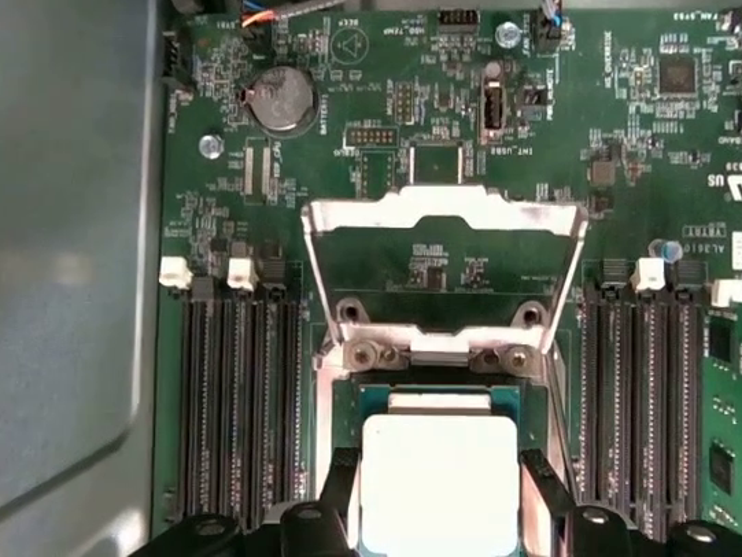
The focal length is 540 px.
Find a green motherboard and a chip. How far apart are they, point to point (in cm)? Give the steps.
Green motherboard: pixel (691, 132), depth ~ 16.5 cm
Chip: pixel (676, 66), depth ~ 16.6 cm
Offset across the image ~ 2.1 cm
Depth offset = 16.6 - 16.5 = 0.1 cm
Distance = sqrt(offset across the image**2 + depth offset**2) = sqrt(2.1**2 + 0.1**2) = 2.1 cm
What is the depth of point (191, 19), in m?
0.18
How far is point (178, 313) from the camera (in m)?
0.17
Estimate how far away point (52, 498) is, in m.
0.13
